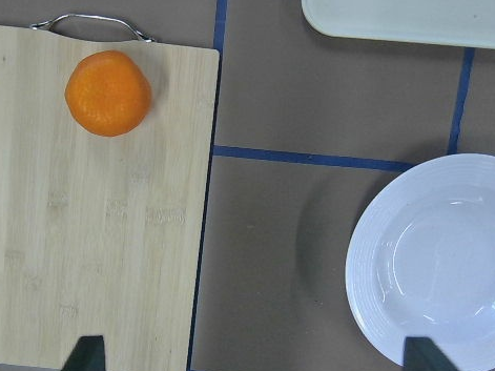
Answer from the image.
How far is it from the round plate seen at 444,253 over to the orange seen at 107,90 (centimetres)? 36.6 cm
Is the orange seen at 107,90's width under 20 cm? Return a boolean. True
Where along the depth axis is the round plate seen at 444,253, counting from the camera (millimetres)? 493 mm
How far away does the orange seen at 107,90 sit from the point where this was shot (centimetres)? 39.3 cm
